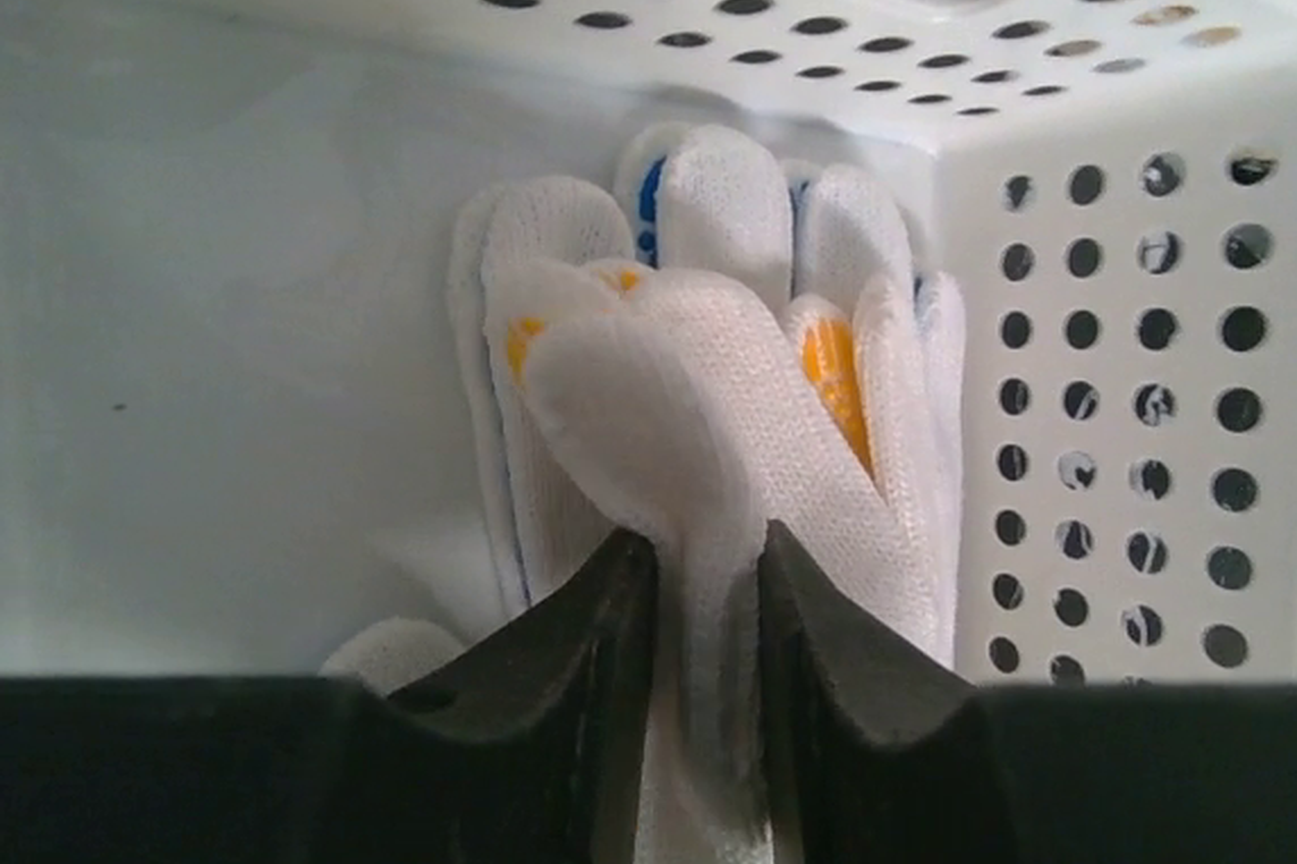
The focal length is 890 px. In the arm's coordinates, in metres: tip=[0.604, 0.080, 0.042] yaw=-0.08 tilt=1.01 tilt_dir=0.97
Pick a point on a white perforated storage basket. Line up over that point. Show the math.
White perforated storage basket: pixel (264, 87)
Where the gripper would land: (648, 524)
Gap right in the image ≈ -0.064 m
Gap up in the image ≈ 0.067 m
Image right, in the arm's axes = (cos(yaw), sin(yaw)) = (cos(-0.08), sin(-0.08)) = (0.997, -0.080)
Image up, in the arm's axes = (-sin(yaw), cos(yaw)) = (0.080, 0.997)
Move = gap right × image right + gap up × image up = -0.064 × (0.997, -0.080) + 0.067 × (0.080, 0.997) = (-0.058, 0.072) m
Goal = tip + move = (0.604, 0.080) + (-0.058, 0.072) = (0.546, 0.152) m
Length of the move = √((-0.058)² + 0.072²) = 0.092 m
Lined up already (within 0.02 m)? 0.092 ≥ 0.02, so no
